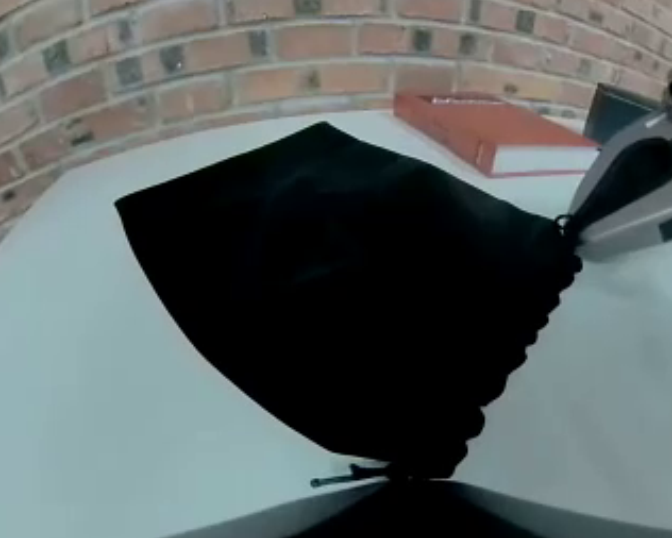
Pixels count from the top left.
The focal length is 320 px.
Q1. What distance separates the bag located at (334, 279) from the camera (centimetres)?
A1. 17.5 centimetres

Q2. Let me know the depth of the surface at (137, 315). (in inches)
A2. 7.1 inches

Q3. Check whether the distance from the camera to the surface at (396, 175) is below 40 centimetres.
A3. Yep

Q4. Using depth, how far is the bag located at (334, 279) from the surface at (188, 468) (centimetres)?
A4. 11.3 centimetres

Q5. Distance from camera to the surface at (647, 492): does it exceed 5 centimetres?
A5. Yep

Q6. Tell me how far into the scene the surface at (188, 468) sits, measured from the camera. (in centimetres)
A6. 11.0 centimetres

